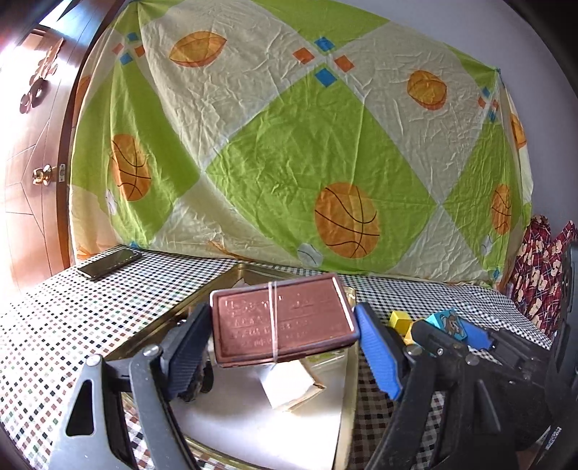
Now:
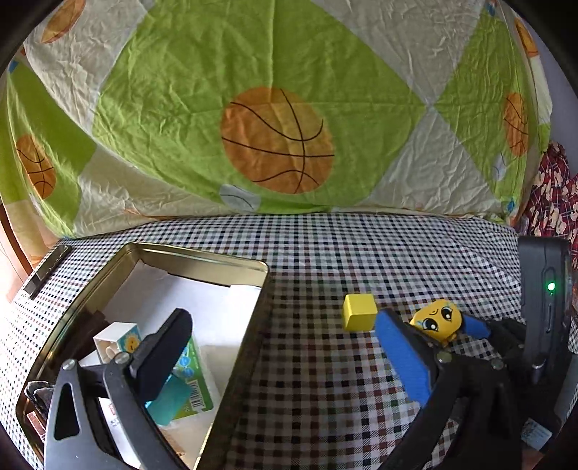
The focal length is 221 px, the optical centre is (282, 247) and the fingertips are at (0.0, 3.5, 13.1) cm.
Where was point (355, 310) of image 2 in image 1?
[400, 317]
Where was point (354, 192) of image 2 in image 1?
[387, 262]
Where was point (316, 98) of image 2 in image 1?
[375, 197]
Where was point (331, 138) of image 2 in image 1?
[379, 224]
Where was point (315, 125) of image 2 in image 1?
[372, 214]
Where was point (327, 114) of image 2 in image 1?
[379, 207]
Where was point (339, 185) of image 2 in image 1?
[378, 256]
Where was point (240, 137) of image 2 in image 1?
[326, 213]
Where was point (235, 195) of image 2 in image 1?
[307, 252]
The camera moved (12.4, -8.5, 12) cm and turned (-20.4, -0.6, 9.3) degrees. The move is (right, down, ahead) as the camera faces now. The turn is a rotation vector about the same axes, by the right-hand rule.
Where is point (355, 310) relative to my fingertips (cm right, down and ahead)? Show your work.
Same point in image 1: (400, 317)
Lens distortion: too large to triangulate
Estimated depth ≈ 18.2 cm
Right of the camera ≈ 6.4 cm
Down from the camera ≈ 5.6 cm
From the fingertips = (right, down, depth) − fingertips = (6.4, 5.6, 18.2) − (0.0, 3.5, 13.1) = (6.4, 2.1, 5.1) cm
If I closed now, would that point be between the fingertips? no
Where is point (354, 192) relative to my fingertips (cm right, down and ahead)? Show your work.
Same point in image 1: (387, 262)
Lens distortion: too large to triangulate
Estimated depth ≈ 32.7 cm
Right of the camera ≈ 11.3 cm
Down from the camera ≈ -8.5 cm
From the fingertips = (right, down, depth) − fingertips = (11.3, -8.5, 32.7) − (0.0, 3.5, 13.1) = (11.3, -12.0, 19.6) cm
If I closed now, would that point be between the fingertips? no
